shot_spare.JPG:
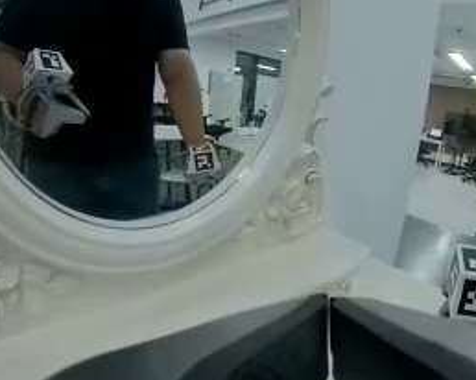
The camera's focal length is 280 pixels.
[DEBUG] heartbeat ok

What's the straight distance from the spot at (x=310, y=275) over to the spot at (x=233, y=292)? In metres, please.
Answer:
0.139 meters
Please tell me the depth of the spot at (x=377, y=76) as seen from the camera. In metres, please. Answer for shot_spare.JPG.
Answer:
0.622 meters
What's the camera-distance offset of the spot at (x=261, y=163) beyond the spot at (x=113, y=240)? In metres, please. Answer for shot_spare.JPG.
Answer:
0.121 meters
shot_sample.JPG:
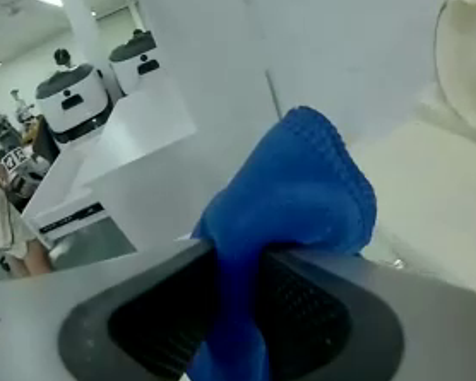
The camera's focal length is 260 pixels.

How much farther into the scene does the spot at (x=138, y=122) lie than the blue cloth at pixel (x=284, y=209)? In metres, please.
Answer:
0.844 meters
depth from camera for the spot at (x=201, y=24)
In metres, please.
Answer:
0.541 meters
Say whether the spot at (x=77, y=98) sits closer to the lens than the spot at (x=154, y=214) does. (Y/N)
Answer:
N
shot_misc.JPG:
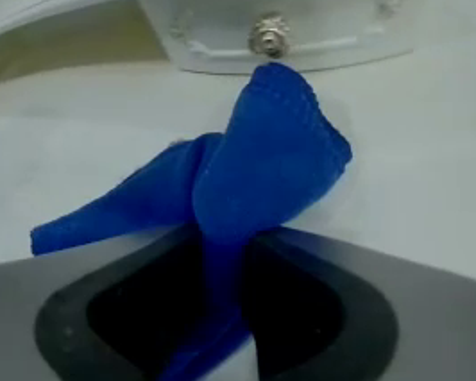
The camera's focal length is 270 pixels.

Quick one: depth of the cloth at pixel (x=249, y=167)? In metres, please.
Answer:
0.105 meters
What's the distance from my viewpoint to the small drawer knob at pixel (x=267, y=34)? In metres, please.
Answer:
0.124 meters
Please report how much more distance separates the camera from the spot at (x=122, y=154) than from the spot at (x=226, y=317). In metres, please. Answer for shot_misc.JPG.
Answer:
0.058 meters
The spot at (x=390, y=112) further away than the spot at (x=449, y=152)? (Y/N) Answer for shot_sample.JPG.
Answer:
Y
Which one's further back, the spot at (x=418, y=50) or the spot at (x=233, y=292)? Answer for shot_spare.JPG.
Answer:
the spot at (x=418, y=50)
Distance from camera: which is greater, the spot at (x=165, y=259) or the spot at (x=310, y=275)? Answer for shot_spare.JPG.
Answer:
the spot at (x=310, y=275)
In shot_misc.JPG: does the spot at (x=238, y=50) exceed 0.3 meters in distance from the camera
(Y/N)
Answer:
N
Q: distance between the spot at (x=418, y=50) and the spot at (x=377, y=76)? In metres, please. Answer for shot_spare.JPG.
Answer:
0.340 meters
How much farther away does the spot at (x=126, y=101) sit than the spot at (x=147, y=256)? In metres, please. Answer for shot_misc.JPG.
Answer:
0.117 meters
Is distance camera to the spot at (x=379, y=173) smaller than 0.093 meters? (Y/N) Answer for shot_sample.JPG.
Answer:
N
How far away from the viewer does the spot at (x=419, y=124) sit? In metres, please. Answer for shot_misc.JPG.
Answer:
0.127 meters
